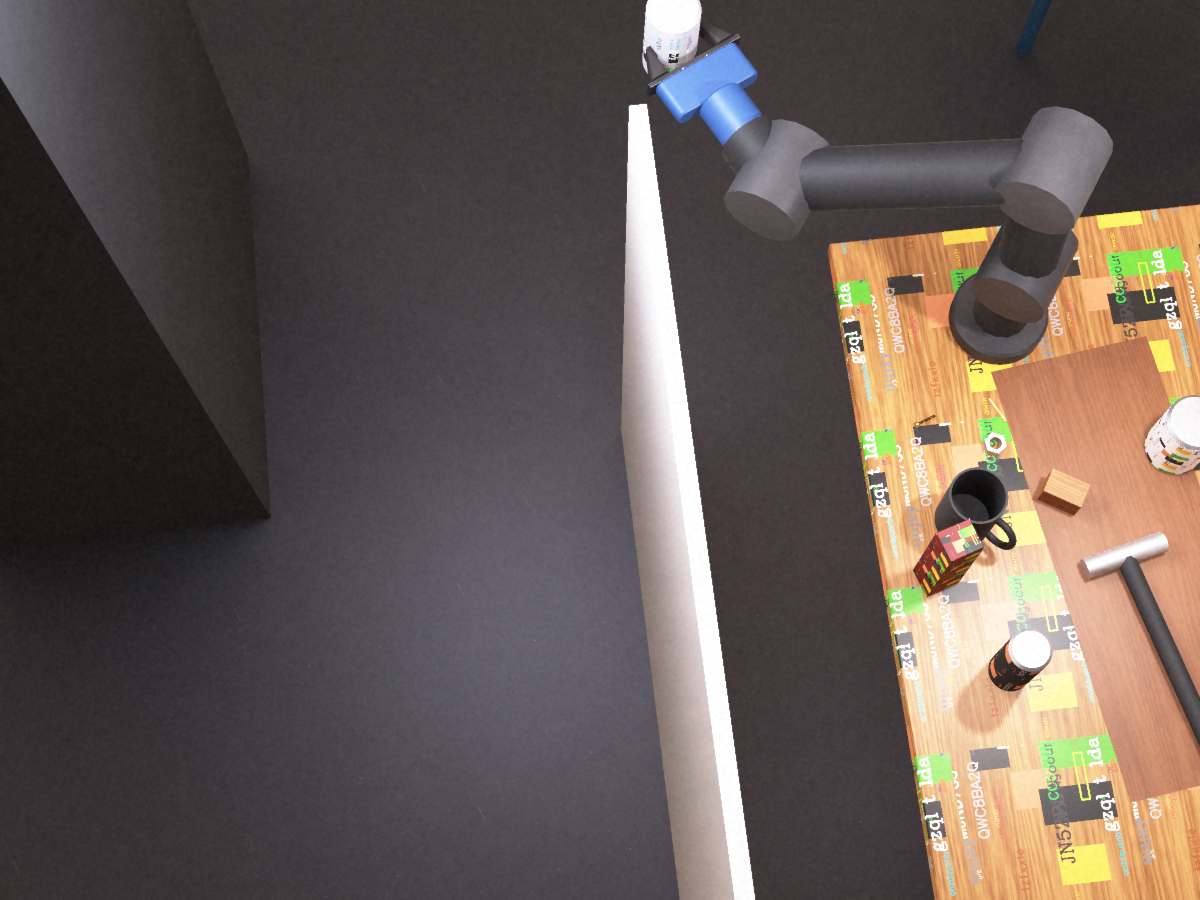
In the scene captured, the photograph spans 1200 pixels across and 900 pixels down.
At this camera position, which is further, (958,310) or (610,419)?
(610,419)

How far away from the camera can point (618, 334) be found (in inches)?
129.99

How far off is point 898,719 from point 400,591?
85.1 cm

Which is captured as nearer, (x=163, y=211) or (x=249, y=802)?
(x=163, y=211)

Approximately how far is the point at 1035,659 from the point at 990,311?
18.32 inches

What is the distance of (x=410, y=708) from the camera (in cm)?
309.9

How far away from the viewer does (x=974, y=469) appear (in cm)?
235.0

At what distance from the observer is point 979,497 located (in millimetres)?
2440

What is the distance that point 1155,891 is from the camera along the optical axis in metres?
2.298

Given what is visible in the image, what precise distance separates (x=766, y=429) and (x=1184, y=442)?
0.992 metres

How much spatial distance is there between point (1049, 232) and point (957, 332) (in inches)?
14.47

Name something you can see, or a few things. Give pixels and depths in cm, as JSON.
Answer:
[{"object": "block", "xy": [1063, 492], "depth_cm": 241.5}, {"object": "mug", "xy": [976, 504], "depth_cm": 244.7}]

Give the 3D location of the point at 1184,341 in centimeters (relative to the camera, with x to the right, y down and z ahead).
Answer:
(78.1, -14.5, 252.0)

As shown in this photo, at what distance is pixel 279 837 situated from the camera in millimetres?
3035

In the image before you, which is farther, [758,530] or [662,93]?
[758,530]

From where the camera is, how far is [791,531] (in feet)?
10.467

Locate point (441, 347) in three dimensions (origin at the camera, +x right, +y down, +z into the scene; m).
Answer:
(-0.277, -0.179, 3.295)

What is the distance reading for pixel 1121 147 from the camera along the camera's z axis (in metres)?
3.411
